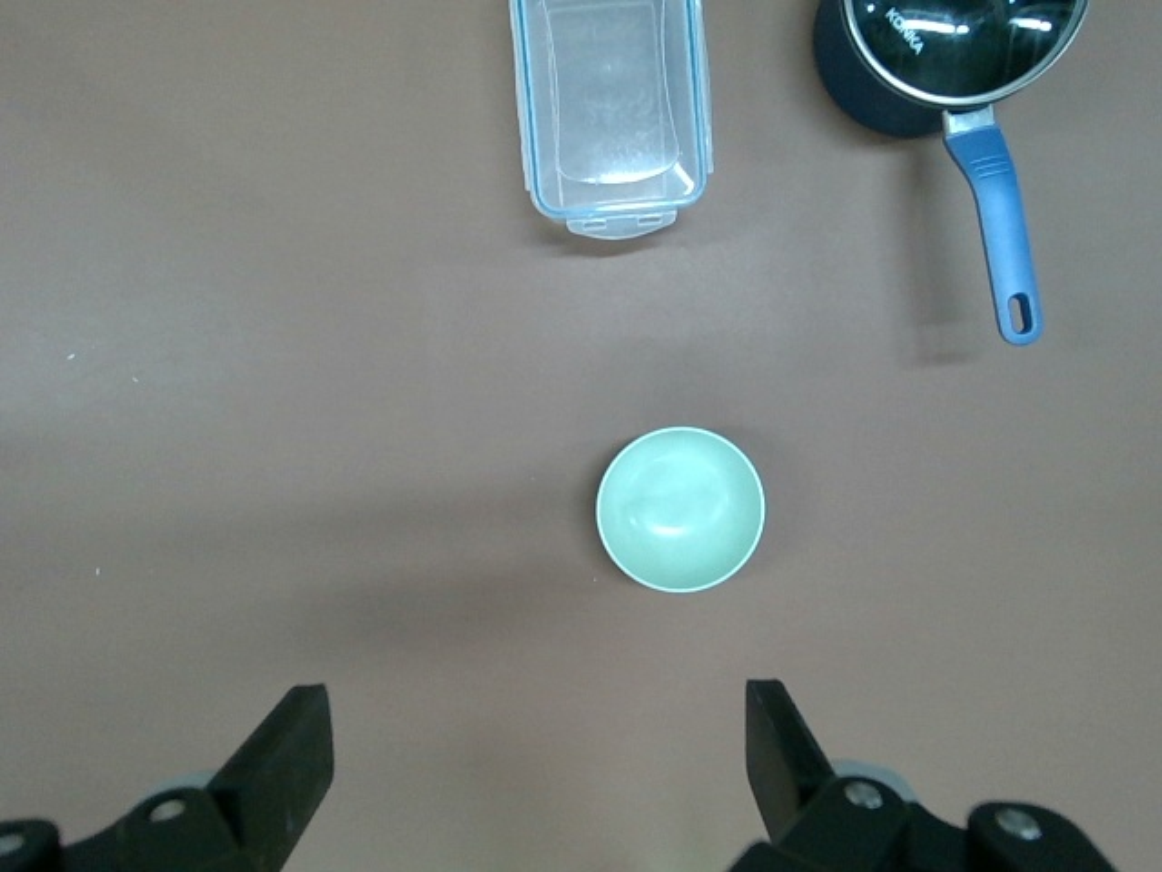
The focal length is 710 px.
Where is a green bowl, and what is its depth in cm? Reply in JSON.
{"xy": [679, 495], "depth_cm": 60.6}
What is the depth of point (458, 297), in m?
0.596
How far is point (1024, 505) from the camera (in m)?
0.603
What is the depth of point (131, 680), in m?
0.638
